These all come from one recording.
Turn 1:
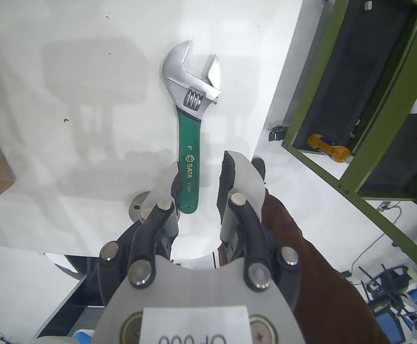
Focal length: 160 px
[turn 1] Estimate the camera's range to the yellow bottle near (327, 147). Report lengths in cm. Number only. 64.1
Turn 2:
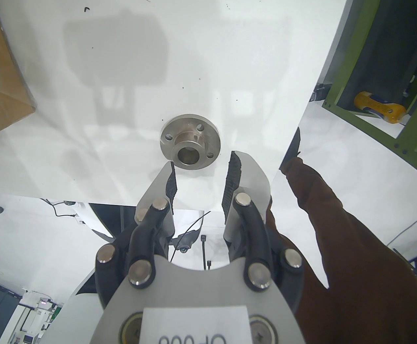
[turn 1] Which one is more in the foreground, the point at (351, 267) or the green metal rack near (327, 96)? green metal rack near (327, 96)
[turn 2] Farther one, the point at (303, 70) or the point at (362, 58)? point at (362, 58)
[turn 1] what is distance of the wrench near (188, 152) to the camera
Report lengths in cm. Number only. 13.6
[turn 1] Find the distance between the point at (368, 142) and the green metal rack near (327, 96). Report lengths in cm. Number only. 34.0
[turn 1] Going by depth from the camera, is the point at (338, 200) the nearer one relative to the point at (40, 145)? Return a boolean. False
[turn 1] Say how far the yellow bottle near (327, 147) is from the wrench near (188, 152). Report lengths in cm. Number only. 72.0
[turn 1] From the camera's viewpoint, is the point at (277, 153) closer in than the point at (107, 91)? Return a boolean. False
